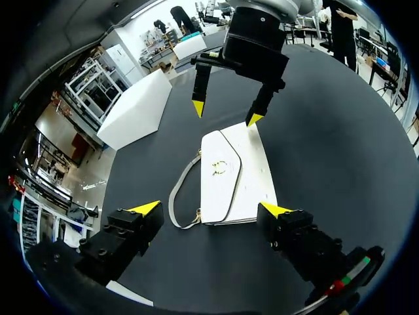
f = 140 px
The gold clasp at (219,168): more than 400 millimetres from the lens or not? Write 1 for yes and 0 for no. 0
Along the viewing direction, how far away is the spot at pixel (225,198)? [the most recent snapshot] 223 millimetres
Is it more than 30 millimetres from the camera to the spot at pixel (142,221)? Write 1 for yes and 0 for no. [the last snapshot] 1
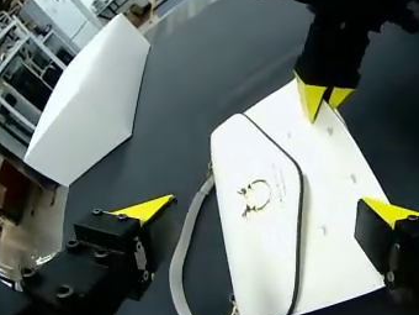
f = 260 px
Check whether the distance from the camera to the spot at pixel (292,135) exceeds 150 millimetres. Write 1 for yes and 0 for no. 1
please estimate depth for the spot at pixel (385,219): 79 millimetres
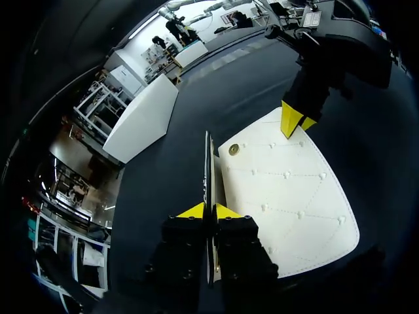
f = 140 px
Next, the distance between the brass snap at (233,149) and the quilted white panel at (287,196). 109 millimetres
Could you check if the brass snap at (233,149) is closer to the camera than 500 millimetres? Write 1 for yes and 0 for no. 1
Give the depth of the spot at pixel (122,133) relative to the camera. 458 millimetres
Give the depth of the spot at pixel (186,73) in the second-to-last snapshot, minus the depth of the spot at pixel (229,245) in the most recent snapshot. 437 millimetres
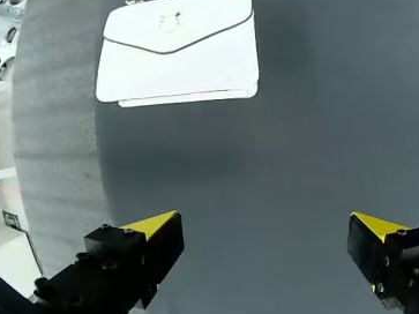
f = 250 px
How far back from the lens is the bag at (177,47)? 254 millimetres
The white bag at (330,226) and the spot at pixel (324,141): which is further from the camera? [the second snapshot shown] The spot at pixel (324,141)
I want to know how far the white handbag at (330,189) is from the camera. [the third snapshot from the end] 170 millimetres
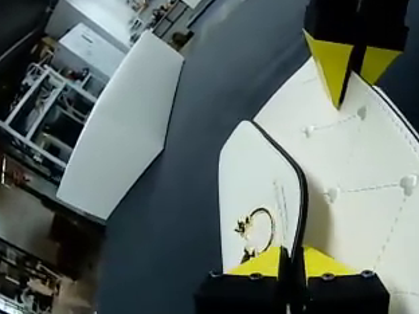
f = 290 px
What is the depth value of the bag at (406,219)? 80 millimetres
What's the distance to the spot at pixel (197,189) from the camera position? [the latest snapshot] 352 millimetres
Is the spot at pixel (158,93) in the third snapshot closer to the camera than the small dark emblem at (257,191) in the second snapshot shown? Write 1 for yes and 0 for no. 0
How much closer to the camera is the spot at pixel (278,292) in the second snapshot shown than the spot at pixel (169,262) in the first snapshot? 83 millimetres
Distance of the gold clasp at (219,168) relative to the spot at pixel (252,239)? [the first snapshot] 155 millimetres
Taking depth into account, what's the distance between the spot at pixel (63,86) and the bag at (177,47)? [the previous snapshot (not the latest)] 251 millimetres
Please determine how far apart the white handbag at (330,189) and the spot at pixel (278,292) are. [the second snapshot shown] 82 millimetres
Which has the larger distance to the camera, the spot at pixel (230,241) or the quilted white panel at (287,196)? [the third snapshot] The quilted white panel at (287,196)
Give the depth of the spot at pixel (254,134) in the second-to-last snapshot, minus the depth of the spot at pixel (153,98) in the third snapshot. -171 millimetres
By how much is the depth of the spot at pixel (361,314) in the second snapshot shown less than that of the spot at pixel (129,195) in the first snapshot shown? 245 millimetres
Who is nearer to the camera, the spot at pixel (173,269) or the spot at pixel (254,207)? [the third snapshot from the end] The spot at pixel (173,269)
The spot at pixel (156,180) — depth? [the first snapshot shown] 389 millimetres
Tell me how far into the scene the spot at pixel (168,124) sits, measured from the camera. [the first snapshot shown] 520 millimetres
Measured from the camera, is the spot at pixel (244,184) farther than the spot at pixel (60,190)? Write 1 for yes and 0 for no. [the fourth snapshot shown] 0
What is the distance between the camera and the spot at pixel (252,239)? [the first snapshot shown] 219 millimetres
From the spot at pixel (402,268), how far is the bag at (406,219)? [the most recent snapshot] 18 millimetres
